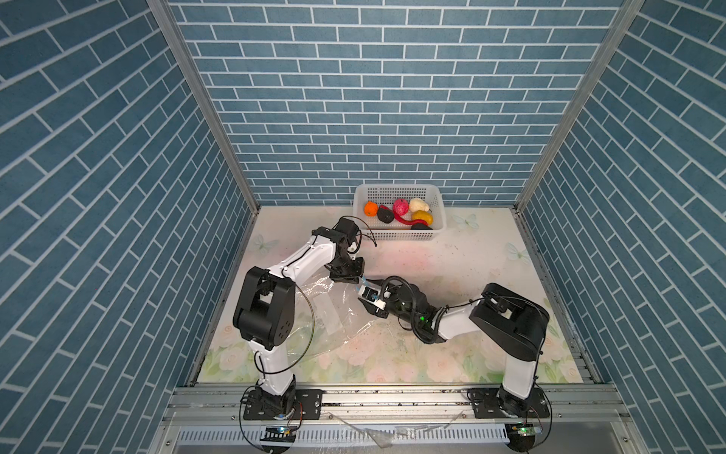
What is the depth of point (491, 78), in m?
0.86
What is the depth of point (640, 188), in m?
0.70
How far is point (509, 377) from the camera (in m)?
0.62
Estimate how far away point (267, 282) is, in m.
0.53
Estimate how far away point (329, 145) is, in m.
1.04
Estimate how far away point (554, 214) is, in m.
1.05
